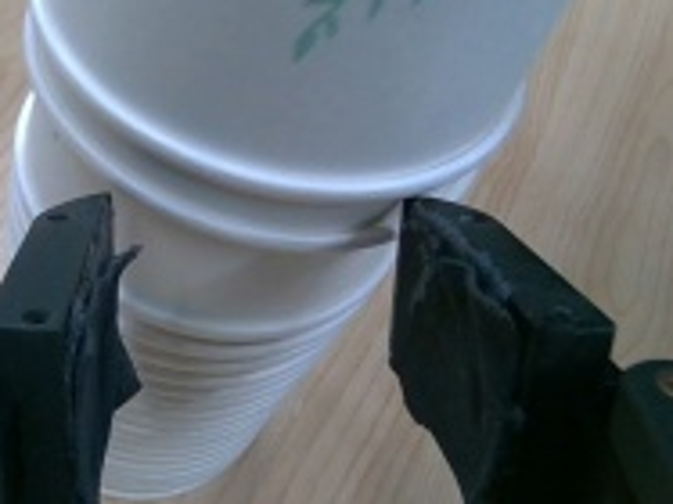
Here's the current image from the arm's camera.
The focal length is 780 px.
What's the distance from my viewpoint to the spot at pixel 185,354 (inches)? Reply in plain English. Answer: The spot at pixel 185,354 lies at roughly 4.9 in from the camera.
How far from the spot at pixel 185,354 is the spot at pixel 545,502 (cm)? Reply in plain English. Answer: Straight-line distance, the spot at pixel 545,502 to the spot at pixel 185,354: 6.1 cm.
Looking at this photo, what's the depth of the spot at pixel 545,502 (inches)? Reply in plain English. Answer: The camera sees the spot at pixel 545,502 at a depth of 3.3 in.
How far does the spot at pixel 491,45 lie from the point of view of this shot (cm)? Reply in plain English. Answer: From the viewpoint of this photo, the spot at pixel 491,45 is 9.3 cm away.
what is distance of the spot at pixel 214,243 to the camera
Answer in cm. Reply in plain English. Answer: Measured from the camera, the spot at pixel 214,243 is 10.1 cm away.
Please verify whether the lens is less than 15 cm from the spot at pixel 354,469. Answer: nope
